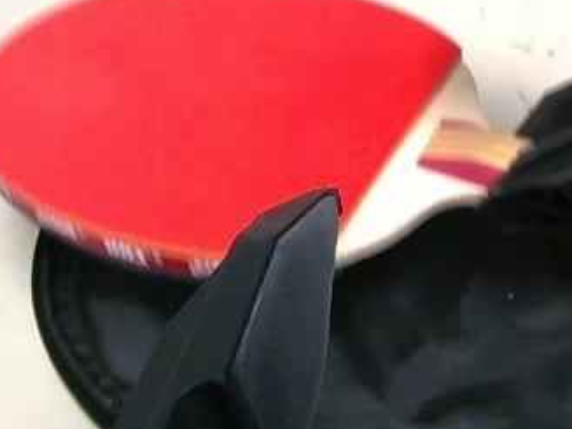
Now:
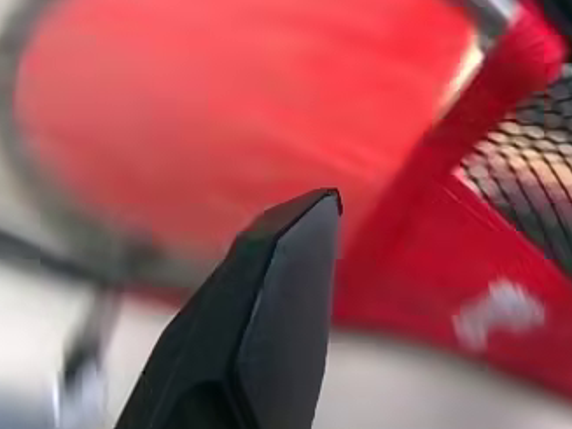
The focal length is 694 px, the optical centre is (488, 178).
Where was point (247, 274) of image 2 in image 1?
on the gripper
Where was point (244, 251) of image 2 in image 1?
on the gripper
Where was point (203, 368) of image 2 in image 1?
on the gripper
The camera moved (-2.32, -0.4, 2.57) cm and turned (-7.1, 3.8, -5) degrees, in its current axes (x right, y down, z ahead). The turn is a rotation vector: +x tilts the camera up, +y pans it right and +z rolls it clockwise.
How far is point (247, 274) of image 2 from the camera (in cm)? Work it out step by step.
Match in image 1: it moves with the camera, so can't triangulate
Estimated depth ≈ 9.3 cm
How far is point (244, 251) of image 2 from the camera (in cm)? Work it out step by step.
Match in image 1: it moves with the camera, so can't triangulate
Estimated depth ≈ 9.8 cm
